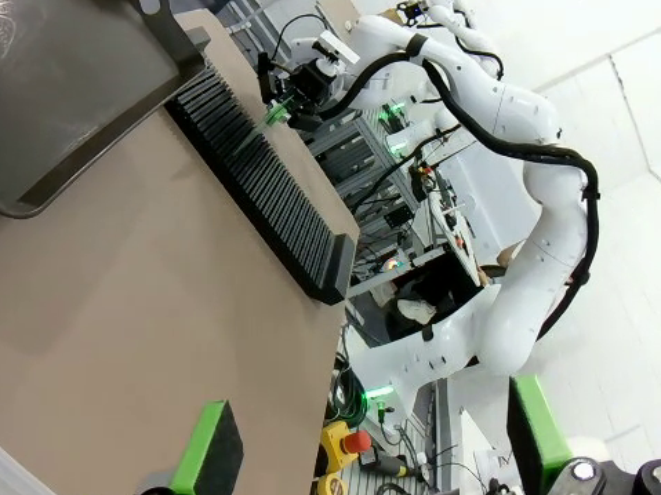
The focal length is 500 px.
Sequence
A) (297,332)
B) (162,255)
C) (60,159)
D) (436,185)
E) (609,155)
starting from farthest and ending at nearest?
1. (609,155)
2. (436,185)
3. (297,332)
4. (162,255)
5. (60,159)

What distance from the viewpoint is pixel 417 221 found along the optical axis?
282.2cm

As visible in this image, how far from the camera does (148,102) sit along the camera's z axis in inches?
20.61

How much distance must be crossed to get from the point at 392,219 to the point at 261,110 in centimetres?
176.5

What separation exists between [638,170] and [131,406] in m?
4.812

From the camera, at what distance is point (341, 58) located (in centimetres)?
80.7

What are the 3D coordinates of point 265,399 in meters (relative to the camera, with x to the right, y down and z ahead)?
(-0.078, 0.182, 0.579)

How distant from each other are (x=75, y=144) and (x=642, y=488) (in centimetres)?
48.2

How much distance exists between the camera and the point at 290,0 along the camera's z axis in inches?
134.19

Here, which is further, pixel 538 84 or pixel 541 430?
pixel 538 84

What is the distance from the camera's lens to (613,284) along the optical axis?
3444 millimetres

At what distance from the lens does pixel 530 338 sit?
35.18 inches

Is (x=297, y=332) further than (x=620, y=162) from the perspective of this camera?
No

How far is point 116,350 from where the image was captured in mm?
419

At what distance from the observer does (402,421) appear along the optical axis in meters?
1.091

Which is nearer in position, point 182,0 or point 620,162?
point 182,0

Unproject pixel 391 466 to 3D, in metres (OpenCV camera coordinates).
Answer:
(0.133, 0.474, 1.010)

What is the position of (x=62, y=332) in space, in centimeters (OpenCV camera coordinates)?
(-22.4, 7.1, 37.4)

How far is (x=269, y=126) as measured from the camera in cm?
92.0

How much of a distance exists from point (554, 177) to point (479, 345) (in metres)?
0.369

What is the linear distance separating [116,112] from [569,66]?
405.2cm

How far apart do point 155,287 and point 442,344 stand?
25.83 inches

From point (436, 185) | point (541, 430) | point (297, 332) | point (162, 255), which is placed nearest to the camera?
point (541, 430)
